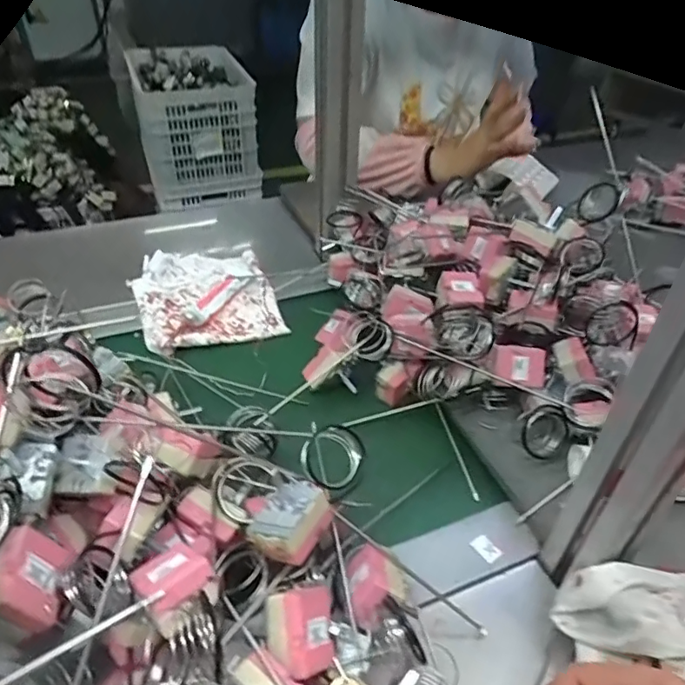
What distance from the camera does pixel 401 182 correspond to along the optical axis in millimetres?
818

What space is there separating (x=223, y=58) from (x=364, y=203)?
4.611ft

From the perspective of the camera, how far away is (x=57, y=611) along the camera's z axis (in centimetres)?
27.6

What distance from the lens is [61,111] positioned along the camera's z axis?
1597mm

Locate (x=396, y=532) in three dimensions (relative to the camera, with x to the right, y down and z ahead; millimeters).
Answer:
(52, 181, 523)

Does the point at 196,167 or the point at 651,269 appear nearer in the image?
the point at 651,269

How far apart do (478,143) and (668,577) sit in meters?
0.509

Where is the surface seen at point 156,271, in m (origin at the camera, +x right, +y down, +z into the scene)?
(-0.221, -0.084, 0.652)

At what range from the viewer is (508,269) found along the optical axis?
0.531m

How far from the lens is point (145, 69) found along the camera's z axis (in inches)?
67.45

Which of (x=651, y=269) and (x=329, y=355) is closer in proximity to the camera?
(x=329, y=355)

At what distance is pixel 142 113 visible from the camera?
5.321ft

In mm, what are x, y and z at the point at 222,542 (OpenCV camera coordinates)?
(-78, 131, 359)

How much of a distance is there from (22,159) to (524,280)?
1465 millimetres

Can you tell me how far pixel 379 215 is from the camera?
2.175ft

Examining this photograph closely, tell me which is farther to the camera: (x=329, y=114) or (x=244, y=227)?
(x=244, y=227)

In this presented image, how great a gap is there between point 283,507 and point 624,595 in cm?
21.5

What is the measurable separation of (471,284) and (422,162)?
0.979 ft

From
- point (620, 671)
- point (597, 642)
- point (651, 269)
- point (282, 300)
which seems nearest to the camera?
point (620, 671)

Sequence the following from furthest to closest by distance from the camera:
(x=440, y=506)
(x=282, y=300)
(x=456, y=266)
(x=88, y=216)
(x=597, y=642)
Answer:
(x=88, y=216) → (x=282, y=300) → (x=456, y=266) → (x=440, y=506) → (x=597, y=642)

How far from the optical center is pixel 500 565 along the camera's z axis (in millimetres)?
411

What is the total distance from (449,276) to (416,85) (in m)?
0.455

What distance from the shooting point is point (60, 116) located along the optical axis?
1.597 m
